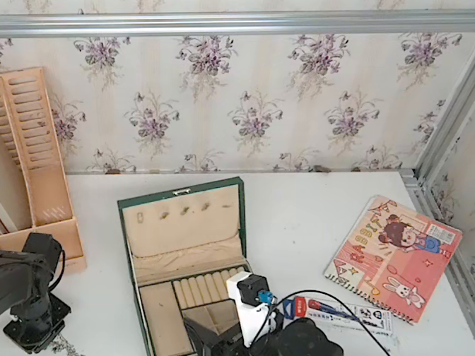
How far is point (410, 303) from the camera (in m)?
1.000
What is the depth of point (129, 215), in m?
0.925
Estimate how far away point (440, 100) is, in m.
1.138
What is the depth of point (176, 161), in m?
1.252
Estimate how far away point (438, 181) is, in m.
1.237
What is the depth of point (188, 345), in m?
0.765
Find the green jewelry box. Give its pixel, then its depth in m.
(184, 241), 0.903 m
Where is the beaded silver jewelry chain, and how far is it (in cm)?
(61, 343), 95.1 cm
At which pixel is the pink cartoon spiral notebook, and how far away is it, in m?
(393, 256), 1.076 m
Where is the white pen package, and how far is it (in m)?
(375, 321), 0.969 m
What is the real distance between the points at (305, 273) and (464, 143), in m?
0.481
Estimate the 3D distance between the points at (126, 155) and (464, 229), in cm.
77.1
